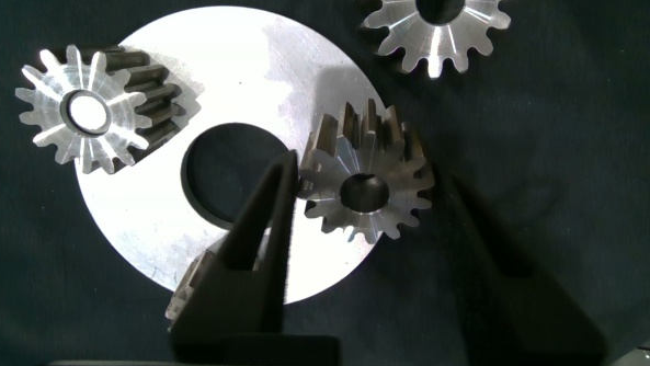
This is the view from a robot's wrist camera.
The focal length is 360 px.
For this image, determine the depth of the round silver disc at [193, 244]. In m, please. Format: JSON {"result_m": 0.167}
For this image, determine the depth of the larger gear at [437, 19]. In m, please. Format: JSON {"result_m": 0.122}
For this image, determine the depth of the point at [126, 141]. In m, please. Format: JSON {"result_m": 0.120}
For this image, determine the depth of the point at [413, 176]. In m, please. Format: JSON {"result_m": 0.107}
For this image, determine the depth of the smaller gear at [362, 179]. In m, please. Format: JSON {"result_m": 0.114}
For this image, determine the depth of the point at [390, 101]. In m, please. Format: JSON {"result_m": 0.151}
